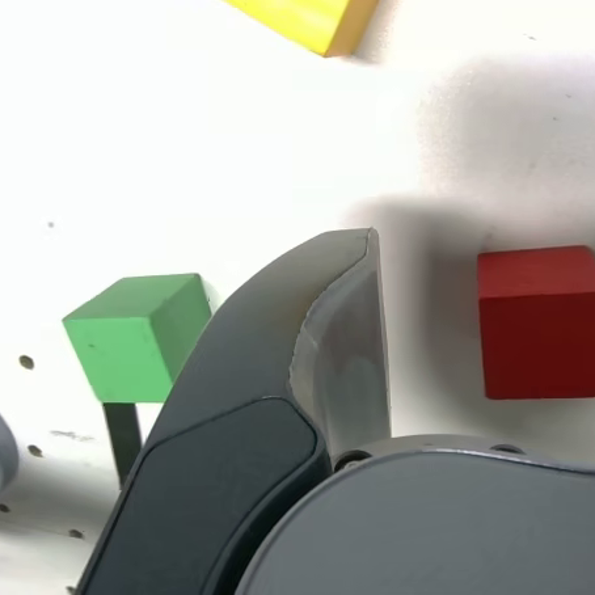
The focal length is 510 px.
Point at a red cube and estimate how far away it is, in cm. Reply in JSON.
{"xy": [543, 321], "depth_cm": 16.1}
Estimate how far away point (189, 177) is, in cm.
20.3
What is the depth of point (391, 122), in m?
0.180
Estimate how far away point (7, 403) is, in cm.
28.3
